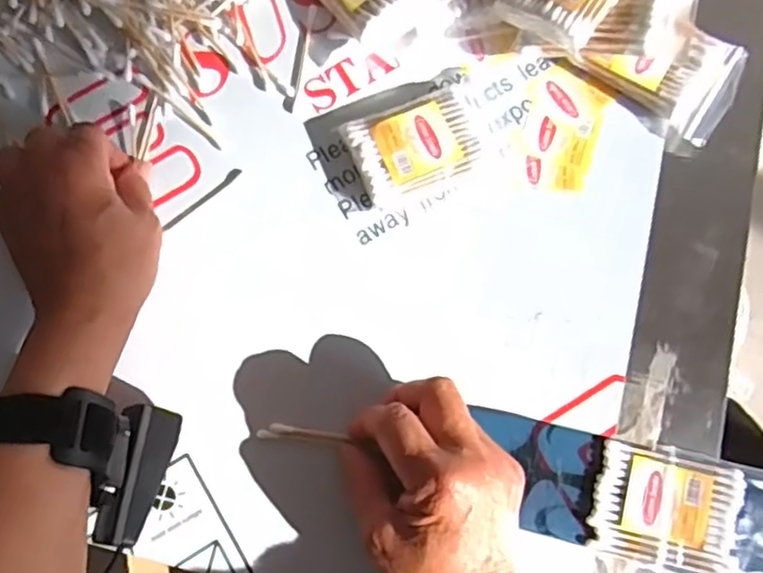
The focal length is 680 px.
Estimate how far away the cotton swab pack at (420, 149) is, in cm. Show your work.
Edges: (358, 171), (476, 127)
Real span ~ 7.5 cm
Apparent span = sqrt((476 - 358)**2 + (171 - 127)**2) = 126 px
Depth = focal length * real span / apparent span = 680 * 7.5 / 126 = 40.5 cm
